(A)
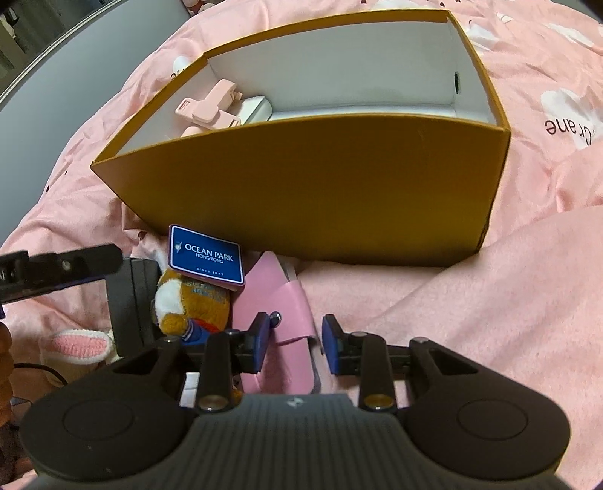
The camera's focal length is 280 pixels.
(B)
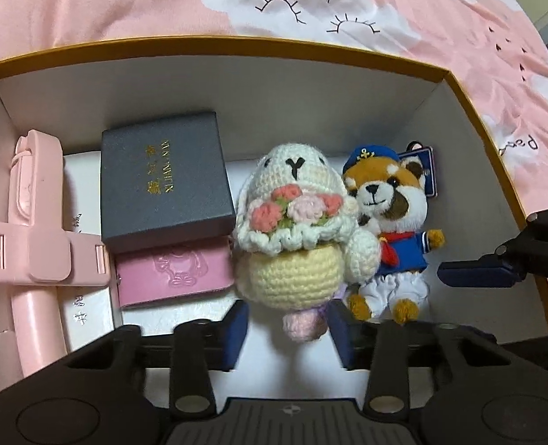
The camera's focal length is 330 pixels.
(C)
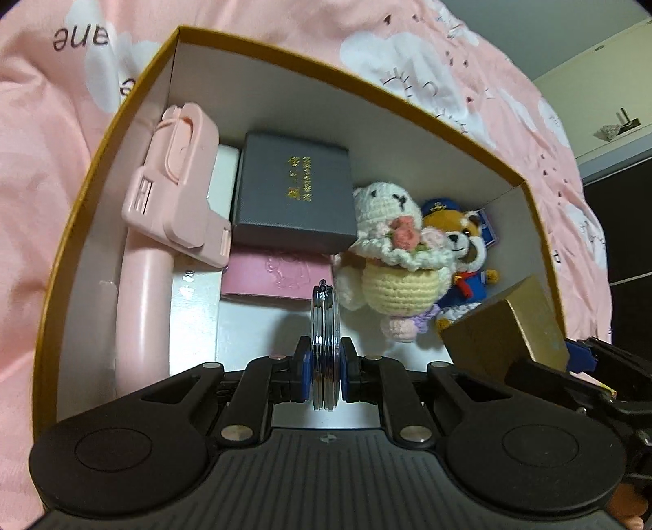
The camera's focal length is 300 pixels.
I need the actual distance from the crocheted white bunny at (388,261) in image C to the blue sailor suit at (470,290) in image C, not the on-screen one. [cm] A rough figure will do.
Approx. 10 cm.
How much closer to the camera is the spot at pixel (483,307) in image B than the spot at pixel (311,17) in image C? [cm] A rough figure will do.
3 cm.
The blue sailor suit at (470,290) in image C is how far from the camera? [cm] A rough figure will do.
Approx. 23 cm.
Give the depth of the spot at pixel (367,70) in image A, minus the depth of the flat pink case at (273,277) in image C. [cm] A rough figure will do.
6 cm.
